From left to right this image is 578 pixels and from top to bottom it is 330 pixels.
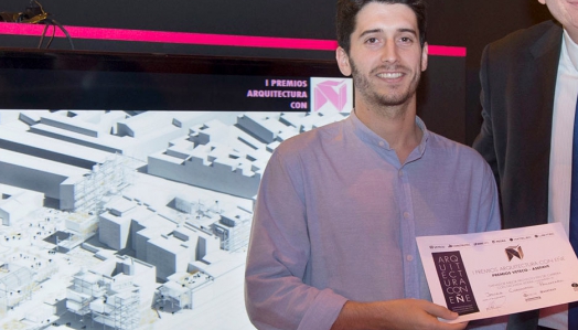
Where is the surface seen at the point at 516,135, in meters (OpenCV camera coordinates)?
(0.56, -0.07, 1.72)

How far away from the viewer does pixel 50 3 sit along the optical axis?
2.06 meters

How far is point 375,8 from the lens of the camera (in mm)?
1616

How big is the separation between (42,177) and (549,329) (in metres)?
1.32

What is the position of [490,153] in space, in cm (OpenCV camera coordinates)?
(55, -3, 192)

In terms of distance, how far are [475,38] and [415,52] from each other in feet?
8.08

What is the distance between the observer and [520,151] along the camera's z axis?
1709mm

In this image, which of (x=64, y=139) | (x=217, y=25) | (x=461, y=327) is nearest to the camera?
(x=461, y=327)

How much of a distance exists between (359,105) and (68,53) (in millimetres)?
765

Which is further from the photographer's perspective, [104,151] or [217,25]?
[217,25]

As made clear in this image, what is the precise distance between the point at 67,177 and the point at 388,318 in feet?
3.12

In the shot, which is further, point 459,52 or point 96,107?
point 459,52

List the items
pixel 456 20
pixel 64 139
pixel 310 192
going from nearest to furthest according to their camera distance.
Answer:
pixel 310 192 → pixel 64 139 → pixel 456 20

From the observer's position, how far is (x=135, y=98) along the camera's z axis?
1.95m

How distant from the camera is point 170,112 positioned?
1.99m

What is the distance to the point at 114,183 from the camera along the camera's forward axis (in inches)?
75.9

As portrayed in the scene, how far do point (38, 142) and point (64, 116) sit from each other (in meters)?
0.09

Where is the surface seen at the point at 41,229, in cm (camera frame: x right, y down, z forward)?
(-63, 16, 185)

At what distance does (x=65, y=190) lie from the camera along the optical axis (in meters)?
1.88

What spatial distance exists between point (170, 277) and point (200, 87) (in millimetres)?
537

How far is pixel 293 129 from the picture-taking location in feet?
7.04

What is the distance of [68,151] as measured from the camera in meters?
1.88

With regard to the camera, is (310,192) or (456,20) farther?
(456,20)
